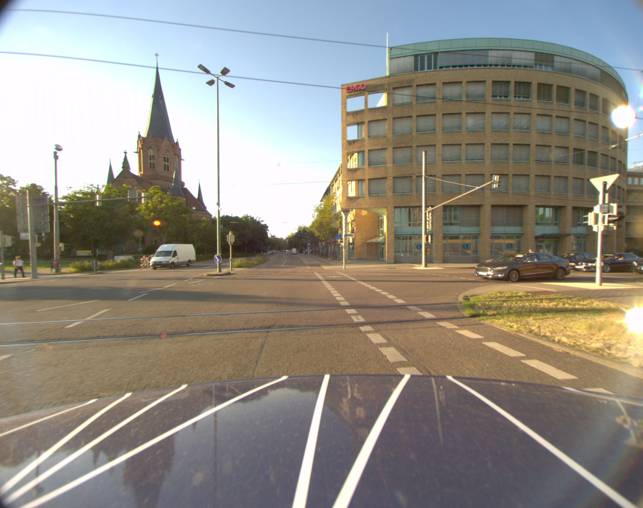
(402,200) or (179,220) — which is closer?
(402,200)

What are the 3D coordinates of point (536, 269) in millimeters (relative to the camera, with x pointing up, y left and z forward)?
(-752, -10607, 11403)

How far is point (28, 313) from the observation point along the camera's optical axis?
23.0 ft

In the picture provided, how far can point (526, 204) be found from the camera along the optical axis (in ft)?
88.6

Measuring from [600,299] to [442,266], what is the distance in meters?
17.6

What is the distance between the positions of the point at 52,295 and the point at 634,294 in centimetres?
2209

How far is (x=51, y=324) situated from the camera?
5.95 meters

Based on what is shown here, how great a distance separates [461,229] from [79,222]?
202 ft

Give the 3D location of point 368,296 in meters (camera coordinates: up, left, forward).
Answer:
(-1.42, -1.60, 7.83)

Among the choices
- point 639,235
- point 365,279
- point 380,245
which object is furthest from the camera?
point 639,235

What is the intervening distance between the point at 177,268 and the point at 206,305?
885 inches

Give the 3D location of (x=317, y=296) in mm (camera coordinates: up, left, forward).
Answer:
(-1626, 134, 9164)

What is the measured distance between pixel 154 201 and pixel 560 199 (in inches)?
2195

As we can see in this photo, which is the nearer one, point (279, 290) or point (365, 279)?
point (279, 290)

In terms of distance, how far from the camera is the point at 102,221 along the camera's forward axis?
42.9m

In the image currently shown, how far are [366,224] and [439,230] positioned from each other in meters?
14.0

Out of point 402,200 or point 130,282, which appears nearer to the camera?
point 130,282

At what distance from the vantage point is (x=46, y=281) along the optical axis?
52.7 ft

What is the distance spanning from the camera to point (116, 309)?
7.35 metres

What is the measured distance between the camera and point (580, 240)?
29796mm

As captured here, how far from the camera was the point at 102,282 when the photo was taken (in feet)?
48.6

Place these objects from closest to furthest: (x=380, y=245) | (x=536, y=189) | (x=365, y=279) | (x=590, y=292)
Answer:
(x=590, y=292) < (x=365, y=279) < (x=536, y=189) < (x=380, y=245)

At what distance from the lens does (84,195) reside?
43.3 m
